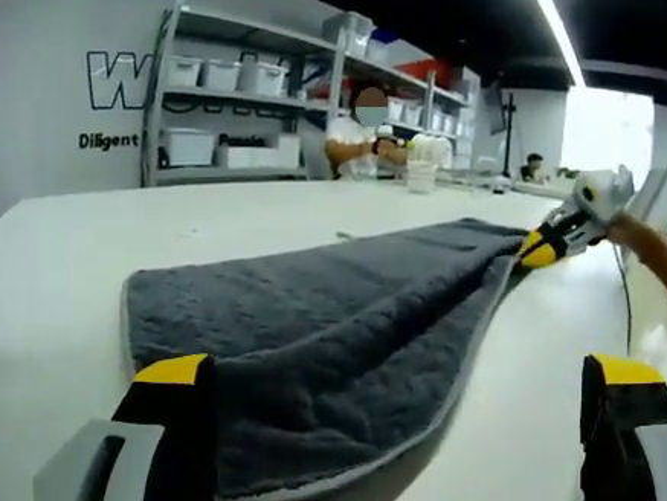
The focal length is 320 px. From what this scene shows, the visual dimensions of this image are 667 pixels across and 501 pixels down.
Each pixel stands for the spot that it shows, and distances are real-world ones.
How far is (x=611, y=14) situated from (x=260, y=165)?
168.95 inches

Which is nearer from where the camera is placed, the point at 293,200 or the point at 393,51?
the point at 293,200

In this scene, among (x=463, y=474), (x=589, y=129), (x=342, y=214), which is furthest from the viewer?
(x=589, y=129)

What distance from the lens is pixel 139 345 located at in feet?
0.655

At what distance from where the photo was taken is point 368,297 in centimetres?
30.9

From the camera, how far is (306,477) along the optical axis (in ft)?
0.404

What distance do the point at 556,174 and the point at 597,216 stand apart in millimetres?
3629

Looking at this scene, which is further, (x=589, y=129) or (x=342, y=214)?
(x=589, y=129)

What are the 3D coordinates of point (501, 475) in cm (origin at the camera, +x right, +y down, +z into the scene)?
(7.6, 11.8, 11.8)

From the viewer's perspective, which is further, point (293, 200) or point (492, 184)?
point (492, 184)

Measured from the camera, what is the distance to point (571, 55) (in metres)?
2.758

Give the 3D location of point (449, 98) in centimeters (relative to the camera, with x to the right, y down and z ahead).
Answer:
(156.0, -211.6, 394.5)

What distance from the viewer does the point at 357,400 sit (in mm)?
177

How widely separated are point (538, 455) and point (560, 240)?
326 millimetres

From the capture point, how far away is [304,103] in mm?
2478

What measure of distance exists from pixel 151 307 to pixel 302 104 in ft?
8.345

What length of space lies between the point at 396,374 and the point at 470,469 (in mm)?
85

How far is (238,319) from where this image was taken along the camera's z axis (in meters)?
0.257

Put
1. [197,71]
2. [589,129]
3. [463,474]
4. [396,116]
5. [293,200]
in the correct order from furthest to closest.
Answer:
1. [589,129]
2. [396,116]
3. [197,71]
4. [293,200]
5. [463,474]

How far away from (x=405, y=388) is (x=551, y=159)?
6.148 metres

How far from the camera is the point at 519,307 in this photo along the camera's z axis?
0.301 metres

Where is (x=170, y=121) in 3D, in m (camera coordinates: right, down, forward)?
(-1.413, -1.005, 2.307)

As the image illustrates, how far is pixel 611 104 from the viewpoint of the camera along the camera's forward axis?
361.8 centimetres
